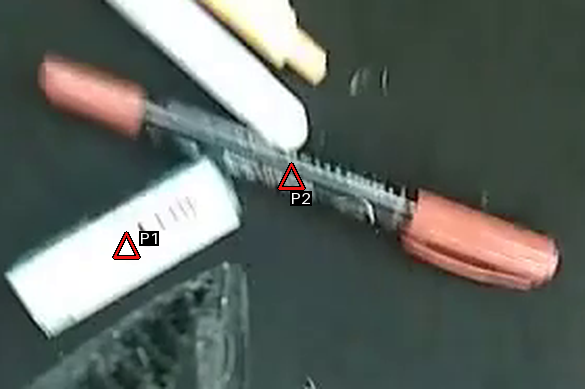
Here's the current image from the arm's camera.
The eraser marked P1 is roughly 2.1 cm across.
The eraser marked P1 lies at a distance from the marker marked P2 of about 4.9 cm.
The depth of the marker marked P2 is 26.1 cm.
